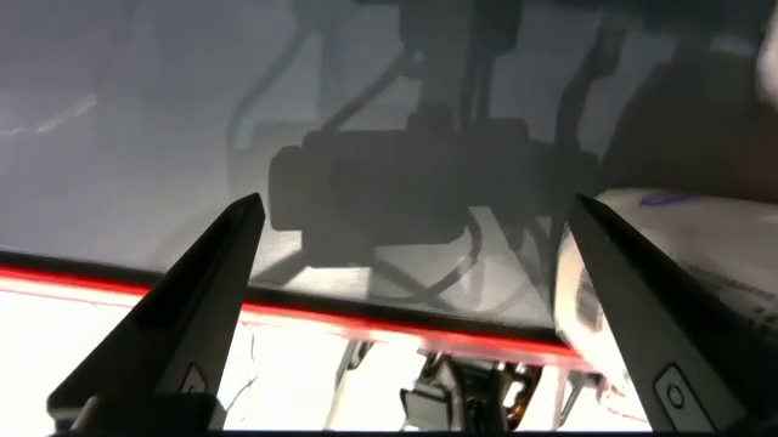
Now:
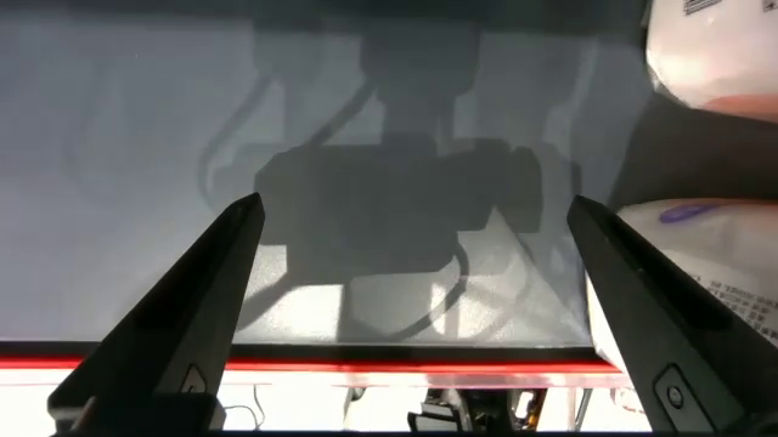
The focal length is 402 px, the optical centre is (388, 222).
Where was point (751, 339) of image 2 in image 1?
on the gripper
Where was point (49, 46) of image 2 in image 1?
out of view
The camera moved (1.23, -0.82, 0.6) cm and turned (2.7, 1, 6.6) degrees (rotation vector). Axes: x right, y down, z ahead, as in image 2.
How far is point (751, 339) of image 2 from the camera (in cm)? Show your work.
Match in image 1: it moves with the camera, so can't triangulate
Depth ≈ 7.5 cm
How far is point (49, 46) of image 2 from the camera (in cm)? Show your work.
Match in image 1: out of view, so can't triangulate
Depth ≈ 14.7 cm
